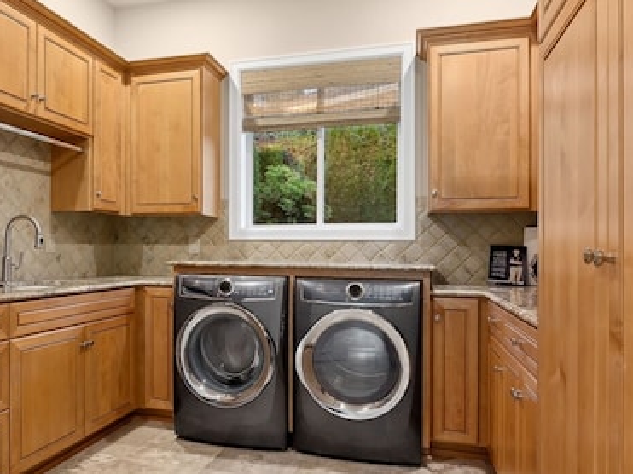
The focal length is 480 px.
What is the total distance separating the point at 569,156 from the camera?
1.16 m

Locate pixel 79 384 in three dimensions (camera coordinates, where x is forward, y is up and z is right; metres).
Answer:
(2.47, -0.80, -1.29)

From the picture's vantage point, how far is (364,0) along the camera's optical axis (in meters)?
3.40

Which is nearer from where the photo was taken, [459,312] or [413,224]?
[459,312]

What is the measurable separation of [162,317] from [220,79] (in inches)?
71.3

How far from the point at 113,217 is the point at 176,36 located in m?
1.49

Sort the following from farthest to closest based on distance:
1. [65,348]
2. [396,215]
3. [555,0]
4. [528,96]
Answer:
[396,215] > [528,96] > [65,348] > [555,0]

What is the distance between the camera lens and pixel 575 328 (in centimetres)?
113

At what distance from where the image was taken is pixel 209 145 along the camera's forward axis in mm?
3379

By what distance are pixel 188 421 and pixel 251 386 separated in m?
0.46

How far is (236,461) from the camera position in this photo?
2.55m

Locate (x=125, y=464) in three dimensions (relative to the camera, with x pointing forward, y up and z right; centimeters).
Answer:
(242, -120, -101)

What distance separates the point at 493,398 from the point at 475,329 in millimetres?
361

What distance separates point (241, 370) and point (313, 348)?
19.5 inches

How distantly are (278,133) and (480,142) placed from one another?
144 cm

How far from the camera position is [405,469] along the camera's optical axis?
2547mm

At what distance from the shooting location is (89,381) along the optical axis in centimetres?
255

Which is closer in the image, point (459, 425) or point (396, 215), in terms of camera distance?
point (459, 425)

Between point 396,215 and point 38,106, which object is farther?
point 396,215

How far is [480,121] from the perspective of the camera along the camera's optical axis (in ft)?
9.61

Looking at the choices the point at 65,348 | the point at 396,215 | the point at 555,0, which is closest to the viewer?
the point at 555,0

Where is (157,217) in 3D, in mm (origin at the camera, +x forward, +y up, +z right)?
(3666, 150, -1255)

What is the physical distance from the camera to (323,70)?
3429 mm
